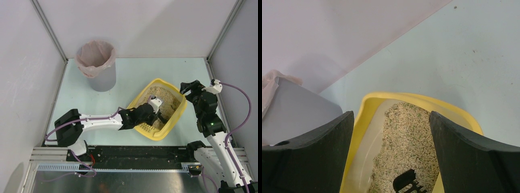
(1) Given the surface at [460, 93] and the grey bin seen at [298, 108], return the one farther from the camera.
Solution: grey bin seen at [298, 108]
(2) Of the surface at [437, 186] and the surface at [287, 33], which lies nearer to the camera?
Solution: surface at [437, 186]
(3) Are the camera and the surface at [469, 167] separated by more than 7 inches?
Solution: nope
